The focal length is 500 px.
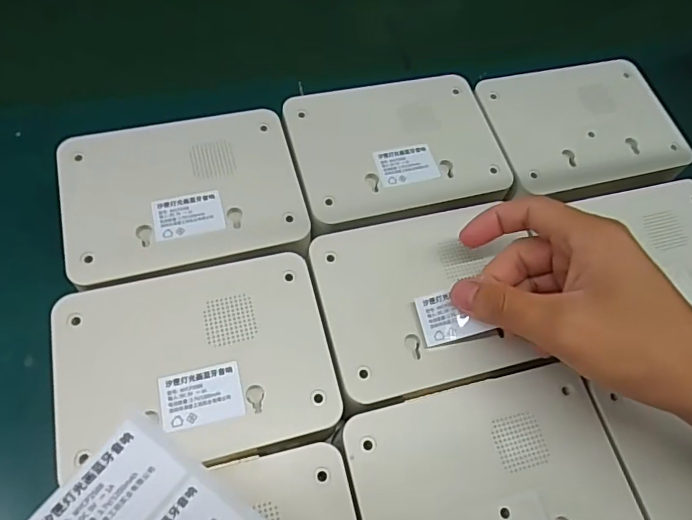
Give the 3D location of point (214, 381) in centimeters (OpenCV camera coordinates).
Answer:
(-6.9, 6.4, 26.3)

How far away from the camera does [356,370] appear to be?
10.76 inches

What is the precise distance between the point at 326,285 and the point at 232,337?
6.1 cm

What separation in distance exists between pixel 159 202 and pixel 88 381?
0.356 feet

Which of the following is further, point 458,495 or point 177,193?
point 177,193

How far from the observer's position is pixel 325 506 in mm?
245

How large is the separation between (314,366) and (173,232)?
0.374ft

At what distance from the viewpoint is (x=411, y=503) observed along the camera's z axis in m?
0.249

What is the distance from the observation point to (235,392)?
0.262m

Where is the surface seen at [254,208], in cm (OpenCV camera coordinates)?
(-5.6, -3.2, 30.8)

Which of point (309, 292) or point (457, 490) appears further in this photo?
point (309, 292)

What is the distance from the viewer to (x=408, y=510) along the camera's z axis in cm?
24.7

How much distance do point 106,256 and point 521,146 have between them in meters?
0.278

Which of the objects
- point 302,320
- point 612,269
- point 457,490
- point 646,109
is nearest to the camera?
point 612,269

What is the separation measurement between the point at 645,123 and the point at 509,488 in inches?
10.98

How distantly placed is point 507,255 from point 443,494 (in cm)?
13.1

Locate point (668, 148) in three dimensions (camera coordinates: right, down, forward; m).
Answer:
(0.232, -0.080, 0.359)

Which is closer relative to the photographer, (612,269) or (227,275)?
(612,269)

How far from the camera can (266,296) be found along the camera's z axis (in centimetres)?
28.5

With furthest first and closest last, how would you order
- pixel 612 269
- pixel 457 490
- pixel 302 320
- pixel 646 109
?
pixel 646 109 > pixel 302 320 > pixel 457 490 > pixel 612 269

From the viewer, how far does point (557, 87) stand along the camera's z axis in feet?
1.222

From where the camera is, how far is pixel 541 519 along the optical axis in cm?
25.1

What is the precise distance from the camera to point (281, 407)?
0.856 ft
